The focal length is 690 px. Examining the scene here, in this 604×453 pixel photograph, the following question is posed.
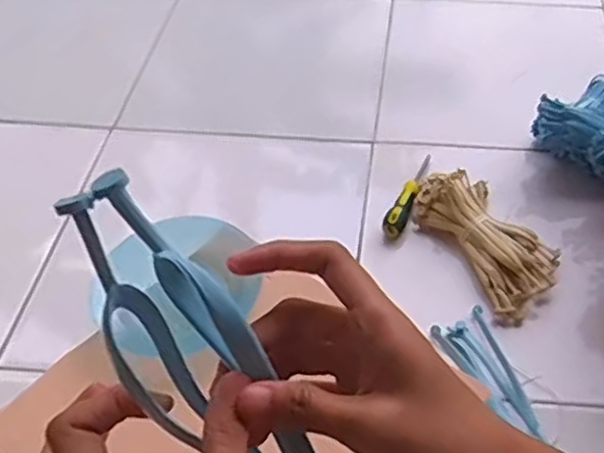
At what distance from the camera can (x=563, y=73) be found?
122.9cm

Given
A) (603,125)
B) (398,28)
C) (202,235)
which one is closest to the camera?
(202,235)

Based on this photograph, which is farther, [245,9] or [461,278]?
[245,9]

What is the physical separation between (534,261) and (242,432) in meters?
0.620

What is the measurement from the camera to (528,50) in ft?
4.071

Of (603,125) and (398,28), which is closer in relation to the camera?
(603,125)

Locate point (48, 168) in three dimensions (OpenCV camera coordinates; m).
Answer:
(-0.405, -0.097, 1.193)

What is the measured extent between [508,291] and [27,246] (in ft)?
2.664

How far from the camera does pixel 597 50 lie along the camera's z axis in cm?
114.8

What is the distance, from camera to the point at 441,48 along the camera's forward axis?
1335mm

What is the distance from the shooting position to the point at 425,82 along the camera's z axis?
1405mm

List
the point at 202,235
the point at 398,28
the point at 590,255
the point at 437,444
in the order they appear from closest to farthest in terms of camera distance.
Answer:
the point at 437,444 → the point at 202,235 → the point at 590,255 → the point at 398,28

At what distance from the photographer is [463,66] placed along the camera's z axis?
1.339 m

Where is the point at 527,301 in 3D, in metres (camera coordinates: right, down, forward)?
(0.274, 0.092, 0.807)

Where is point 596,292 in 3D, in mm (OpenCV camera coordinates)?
(431, 98, 956)

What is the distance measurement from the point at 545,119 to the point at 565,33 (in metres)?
0.398

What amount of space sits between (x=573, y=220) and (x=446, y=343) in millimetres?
314

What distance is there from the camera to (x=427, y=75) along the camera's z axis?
1.393 metres

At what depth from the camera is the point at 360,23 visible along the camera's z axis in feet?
4.430

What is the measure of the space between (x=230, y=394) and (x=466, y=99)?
1229 millimetres

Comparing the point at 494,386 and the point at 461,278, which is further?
the point at 461,278

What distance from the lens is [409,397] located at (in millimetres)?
255

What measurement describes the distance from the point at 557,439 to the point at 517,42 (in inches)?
31.25
